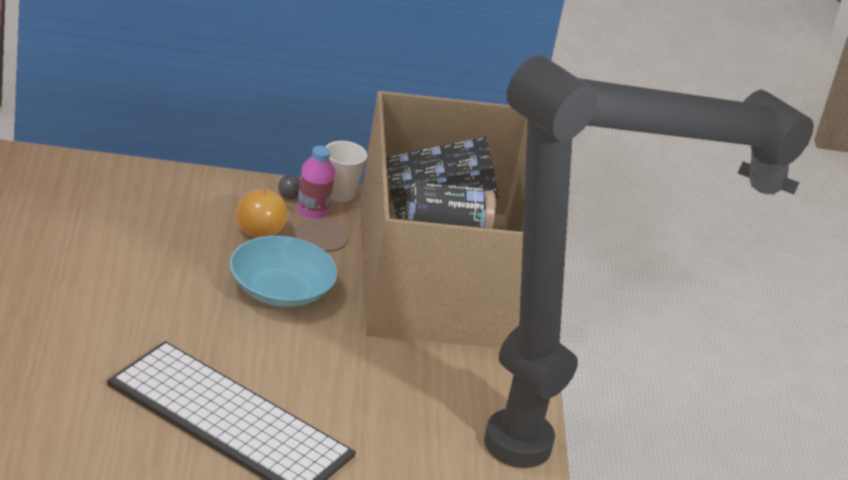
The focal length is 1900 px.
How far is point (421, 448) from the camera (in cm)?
277.9
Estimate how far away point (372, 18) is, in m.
3.51
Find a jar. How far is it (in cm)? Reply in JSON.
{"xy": [450, 205], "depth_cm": 295.6}
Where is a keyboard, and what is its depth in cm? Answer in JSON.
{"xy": [229, 417], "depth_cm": 274.3}
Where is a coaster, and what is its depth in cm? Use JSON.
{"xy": [322, 234], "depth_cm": 317.8}
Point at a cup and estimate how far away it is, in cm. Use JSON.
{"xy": [346, 168], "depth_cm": 322.3}
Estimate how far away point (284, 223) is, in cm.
313.4
